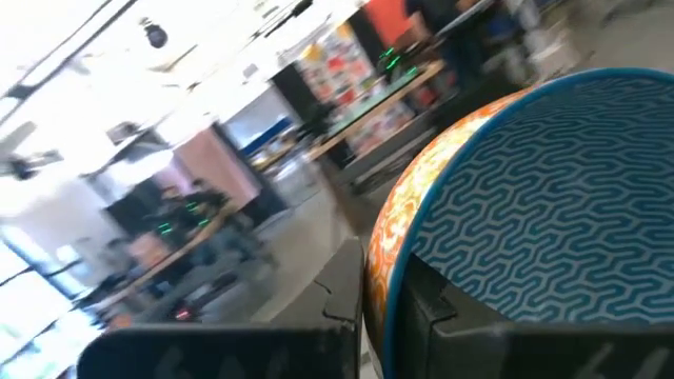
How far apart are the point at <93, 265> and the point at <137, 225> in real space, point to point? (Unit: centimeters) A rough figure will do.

Approximately 84 centimeters.

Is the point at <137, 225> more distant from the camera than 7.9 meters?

no

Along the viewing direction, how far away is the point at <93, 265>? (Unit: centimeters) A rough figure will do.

The point at <93, 265> sits about 401 centimeters away.

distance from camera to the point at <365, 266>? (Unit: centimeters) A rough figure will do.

The depth is 9 centimeters.

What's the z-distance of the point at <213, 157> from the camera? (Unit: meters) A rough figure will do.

Around 4.47 meters.

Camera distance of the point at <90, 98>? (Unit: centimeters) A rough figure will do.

It's 423 centimeters away.

